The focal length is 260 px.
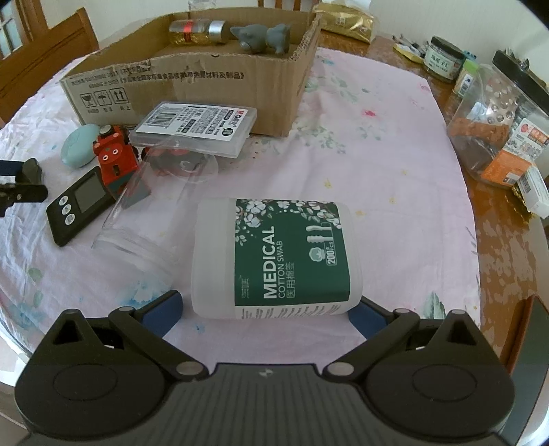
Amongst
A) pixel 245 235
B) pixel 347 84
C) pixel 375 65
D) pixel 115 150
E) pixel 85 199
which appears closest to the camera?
pixel 245 235

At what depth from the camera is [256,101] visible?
17.5cm

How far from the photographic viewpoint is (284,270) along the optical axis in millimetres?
115

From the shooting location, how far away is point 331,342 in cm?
13.7

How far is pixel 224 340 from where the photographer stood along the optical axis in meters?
0.137

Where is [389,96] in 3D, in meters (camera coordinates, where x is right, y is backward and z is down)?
(0.157, -0.265, -0.178)

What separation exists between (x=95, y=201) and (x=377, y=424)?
22.1 cm

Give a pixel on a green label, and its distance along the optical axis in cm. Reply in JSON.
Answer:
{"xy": [278, 262], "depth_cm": 11.6}

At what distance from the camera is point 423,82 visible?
0.304 metres

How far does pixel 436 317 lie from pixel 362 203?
0.102 meters

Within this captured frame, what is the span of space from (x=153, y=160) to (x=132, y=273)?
0.085 metres

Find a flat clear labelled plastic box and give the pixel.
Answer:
(199, 125)

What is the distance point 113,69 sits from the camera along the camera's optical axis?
158mm

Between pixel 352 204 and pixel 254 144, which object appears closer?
pixel 352 204

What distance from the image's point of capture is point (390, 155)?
0.211 meters

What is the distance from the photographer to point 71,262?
15.5 cm

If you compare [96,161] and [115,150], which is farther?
[96,161]

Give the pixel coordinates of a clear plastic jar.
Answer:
[154, 209]

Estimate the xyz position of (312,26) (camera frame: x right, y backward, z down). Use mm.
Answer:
(48, -202, -222)

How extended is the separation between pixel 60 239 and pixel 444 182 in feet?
1.134
